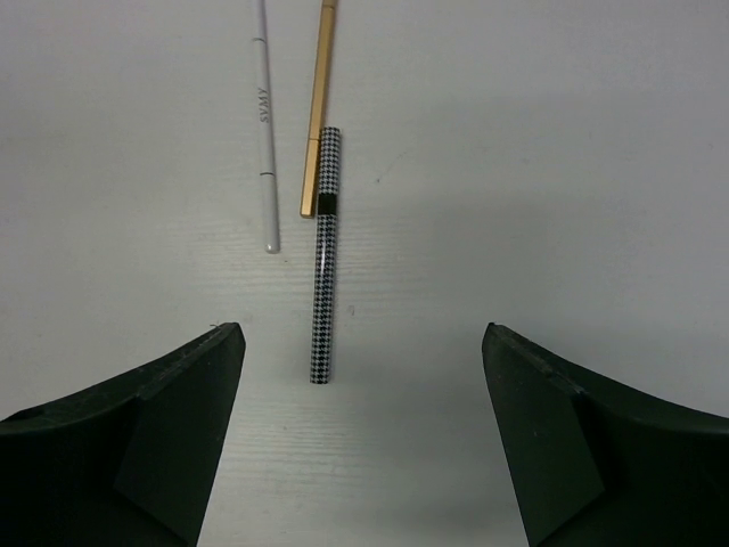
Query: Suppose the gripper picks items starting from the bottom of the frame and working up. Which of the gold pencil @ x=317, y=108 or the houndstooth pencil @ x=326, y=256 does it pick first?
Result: the houndstooth pencil
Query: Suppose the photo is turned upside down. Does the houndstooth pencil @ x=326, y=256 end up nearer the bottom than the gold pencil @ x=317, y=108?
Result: no
